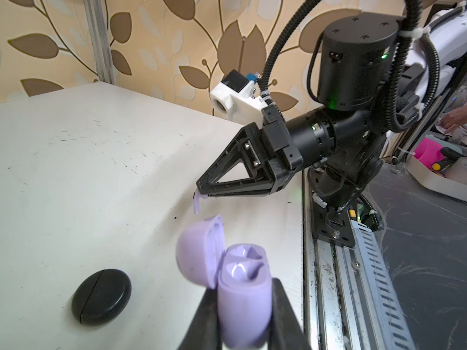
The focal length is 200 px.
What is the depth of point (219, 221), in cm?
9.5
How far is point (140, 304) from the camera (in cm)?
21.2
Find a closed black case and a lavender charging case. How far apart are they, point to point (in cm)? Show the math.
Closed black case: at (101, 296), depth ≈ 19.3 cm
Lavender charging case: at (244, 310), depth ≈ 6.6 cm
Gap across the image ≈ 15.5 cm
Depth gap = 19.3 - 6.6 = 12.7 cm
Straight-line distance = √(gap across the image² + depth gap²) = √(15.5² + 12.7²) = 20.0 cm
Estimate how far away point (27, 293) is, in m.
0.199
